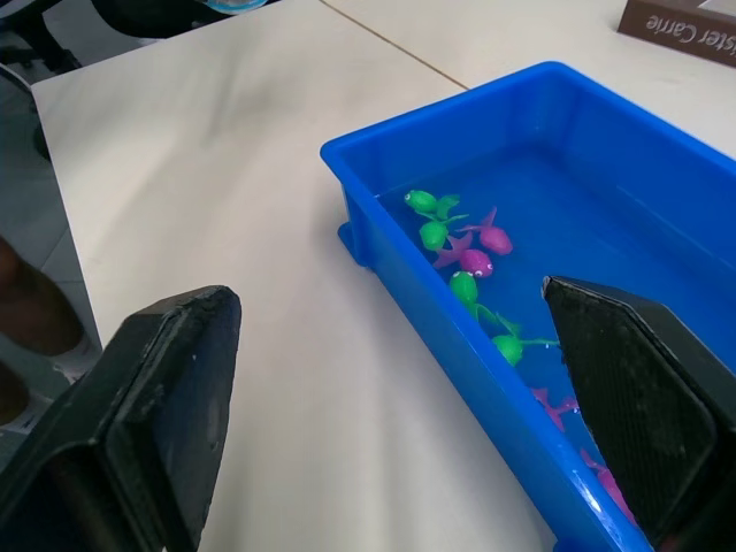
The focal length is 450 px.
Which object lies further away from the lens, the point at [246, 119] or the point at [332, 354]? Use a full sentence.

Of the point at [246, 119] and the point at [332, 354], the more remote from the camera is the point at [246, 119].

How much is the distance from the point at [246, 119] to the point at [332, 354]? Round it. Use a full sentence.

The estimated distance from the point at [332, 354] to the point at [246, 119] is 0.28 m.

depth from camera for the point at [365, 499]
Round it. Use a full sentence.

The picture puts the point at [365, 499] at a depth of 0.23 m.

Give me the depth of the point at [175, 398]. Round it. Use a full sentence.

From where the picture was taken, the point at [175, 398] is about 0.06 m away.

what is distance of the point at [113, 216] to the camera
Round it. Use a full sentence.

The estimated depth of the point at [113, 216] from the camera is 0.37 m.

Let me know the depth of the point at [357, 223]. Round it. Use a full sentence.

The point at [357, 223] lies at roughly 0.28 m from the camera.

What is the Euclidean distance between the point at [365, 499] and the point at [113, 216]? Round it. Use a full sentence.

The point at [365, 499] and the point at [113, 216] sit about 0.31 m from each other.

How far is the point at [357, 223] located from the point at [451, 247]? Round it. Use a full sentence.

In the real scene, the point at [357, 223] and the point at [451, 247] are separated by 0.06 m, point to point.

